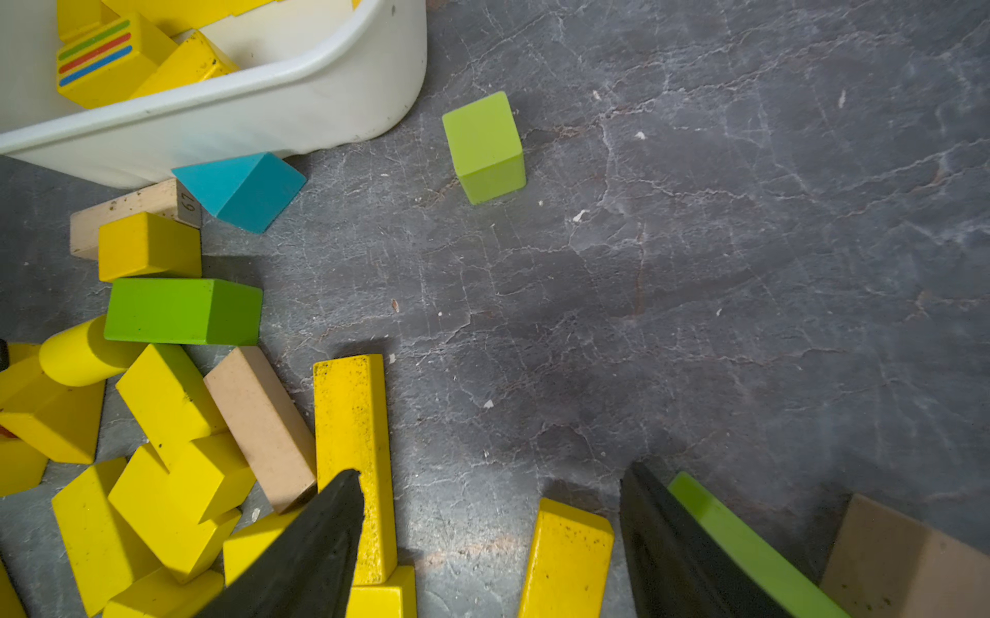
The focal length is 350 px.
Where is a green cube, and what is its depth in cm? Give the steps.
Pixel: (485, 147)
Endpoints: (452, 159), (519, 138)
Apparent span = sqrt((519 - 452)^2 + (159 - 138)^2) = 70 px
Physical span ≈ 3.0 cm
Depth = focal length * physical span / apparent span = 350 * 3.0 / 70 = 15.0 cm
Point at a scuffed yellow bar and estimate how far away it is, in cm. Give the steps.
Pixel: (567, 562)
Endpoints: (529, 557), (608, 573)
Apparent span = sqrt((608 - 529)^2 + (573 - 557)^2) = 81 px
Physical span ≈ 3.1 cm
Depth = focal length * physical span / apparent span = 350 * 3.1 / 81 = 13.4 cm
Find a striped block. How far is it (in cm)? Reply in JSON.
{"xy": [107, 58], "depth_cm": 19.6}
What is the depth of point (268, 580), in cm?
6.1
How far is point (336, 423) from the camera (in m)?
0.160
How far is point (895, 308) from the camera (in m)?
0.144
